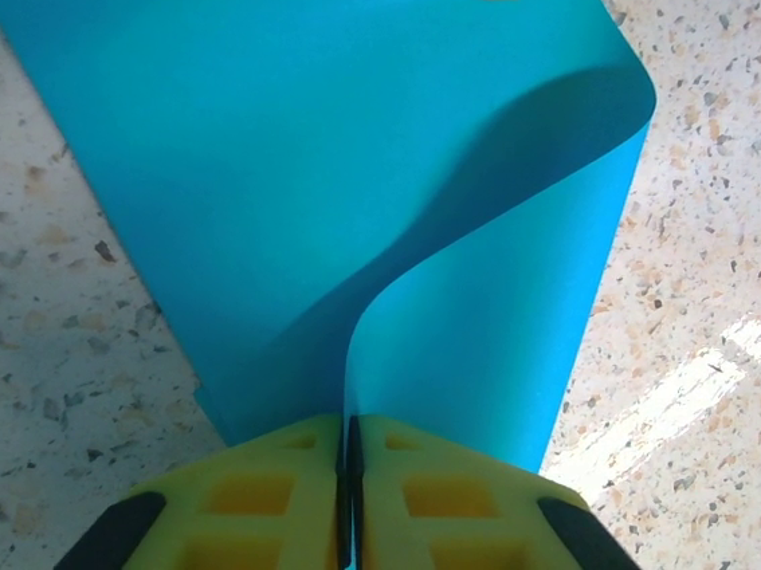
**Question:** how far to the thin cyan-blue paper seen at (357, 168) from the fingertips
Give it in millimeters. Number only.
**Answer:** 48

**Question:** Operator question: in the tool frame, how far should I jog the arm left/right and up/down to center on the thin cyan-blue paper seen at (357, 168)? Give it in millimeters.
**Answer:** right by 1; up by 44

